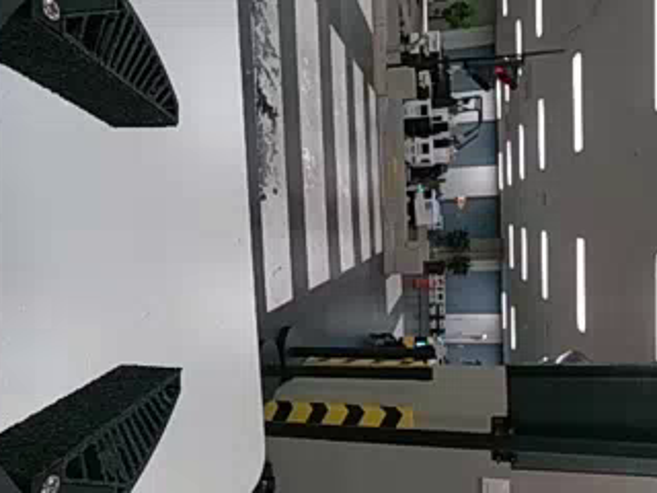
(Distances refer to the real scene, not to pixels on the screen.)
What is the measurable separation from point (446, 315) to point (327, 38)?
907.7 cm

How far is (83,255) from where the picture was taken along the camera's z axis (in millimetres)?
328

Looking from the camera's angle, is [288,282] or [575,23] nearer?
[288,282]

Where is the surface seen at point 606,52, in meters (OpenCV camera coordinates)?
(3.010, -2.103, 4.662)

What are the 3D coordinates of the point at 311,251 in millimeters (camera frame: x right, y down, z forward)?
(-124, 37, 3254)

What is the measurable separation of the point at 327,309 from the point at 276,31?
6.731 ft

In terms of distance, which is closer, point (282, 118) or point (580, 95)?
point (282, 118)

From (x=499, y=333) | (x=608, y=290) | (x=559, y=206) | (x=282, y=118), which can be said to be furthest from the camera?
(x=499, y=333)

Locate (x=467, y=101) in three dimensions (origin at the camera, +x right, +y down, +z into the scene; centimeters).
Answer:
(337.5, -352.5, 1068.7)

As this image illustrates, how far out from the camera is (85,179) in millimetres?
332

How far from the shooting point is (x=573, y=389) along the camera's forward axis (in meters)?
1.35

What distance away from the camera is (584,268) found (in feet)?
18.45

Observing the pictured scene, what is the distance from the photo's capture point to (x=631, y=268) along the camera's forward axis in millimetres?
4159

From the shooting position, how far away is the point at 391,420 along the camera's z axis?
215.2cm

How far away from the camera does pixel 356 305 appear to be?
182.53 inches

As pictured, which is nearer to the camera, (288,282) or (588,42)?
(288,282)

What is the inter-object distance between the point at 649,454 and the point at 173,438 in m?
1.35

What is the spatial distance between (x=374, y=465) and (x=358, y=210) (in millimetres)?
2982

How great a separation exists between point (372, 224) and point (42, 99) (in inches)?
211.28

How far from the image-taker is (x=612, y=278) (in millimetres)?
4654

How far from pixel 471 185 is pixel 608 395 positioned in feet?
35.05

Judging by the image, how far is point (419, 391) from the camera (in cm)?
244.8

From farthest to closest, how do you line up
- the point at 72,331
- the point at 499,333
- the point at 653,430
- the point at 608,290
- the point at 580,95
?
the point at 499,333
the point at 580,95
the point at 608,290
the point at 653,430
the point at 72,331
